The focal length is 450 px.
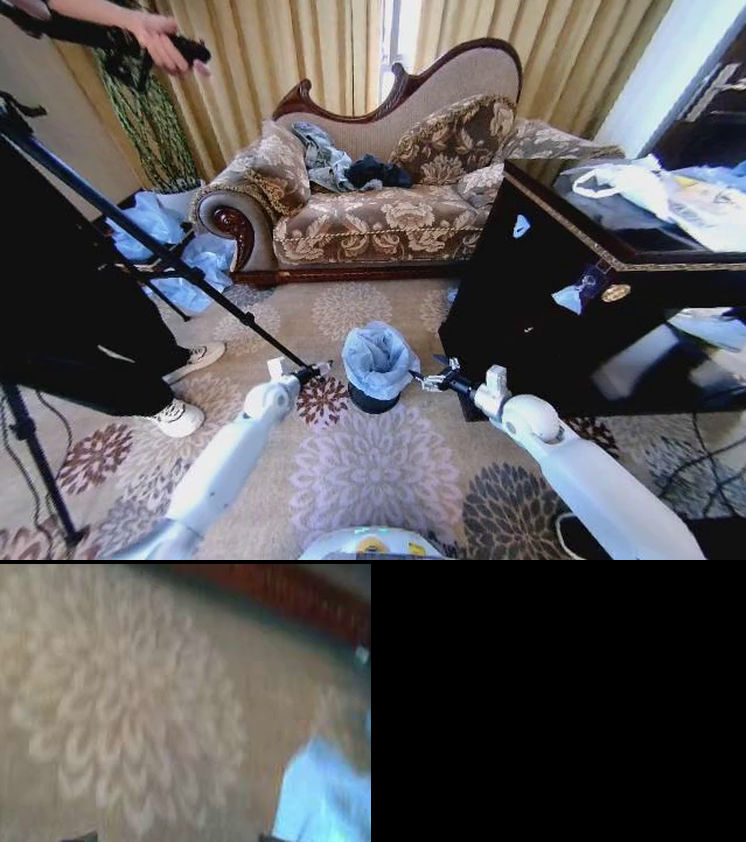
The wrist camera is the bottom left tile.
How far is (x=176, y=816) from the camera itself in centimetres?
62.8

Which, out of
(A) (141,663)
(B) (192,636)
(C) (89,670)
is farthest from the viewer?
(B) (192,636)

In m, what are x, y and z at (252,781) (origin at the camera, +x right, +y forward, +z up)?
(0.107, 0.745, -0.096)

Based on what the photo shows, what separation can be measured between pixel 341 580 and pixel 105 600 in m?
0.467

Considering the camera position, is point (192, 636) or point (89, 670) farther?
point (192, 636)

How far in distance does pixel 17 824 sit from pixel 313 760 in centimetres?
33.0

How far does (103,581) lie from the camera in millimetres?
823

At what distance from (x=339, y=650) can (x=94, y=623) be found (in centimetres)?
64.9

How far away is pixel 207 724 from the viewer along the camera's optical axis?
2.497 feet

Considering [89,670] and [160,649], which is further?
[160,649]

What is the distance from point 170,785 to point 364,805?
1.089 feet

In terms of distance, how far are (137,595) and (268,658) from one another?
299mm

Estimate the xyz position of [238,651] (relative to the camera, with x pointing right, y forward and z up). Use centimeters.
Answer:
(10.4, 92.0, 7.7)

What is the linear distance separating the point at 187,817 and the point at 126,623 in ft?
0.973

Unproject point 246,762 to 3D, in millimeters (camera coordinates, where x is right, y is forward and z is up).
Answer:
(100, 764, -74)

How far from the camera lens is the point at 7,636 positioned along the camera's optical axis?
643 millimetres

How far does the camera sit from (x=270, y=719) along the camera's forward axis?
0.859 m

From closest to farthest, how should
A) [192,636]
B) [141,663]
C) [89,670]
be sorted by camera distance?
1. [89,670]
2. [141,663]
3. [192,636]

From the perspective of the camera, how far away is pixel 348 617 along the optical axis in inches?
37.71

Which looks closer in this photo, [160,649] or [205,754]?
[205,754]

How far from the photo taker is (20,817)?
50.9 centimetres

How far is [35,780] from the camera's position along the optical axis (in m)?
0.544

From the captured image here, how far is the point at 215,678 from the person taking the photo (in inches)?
33.18
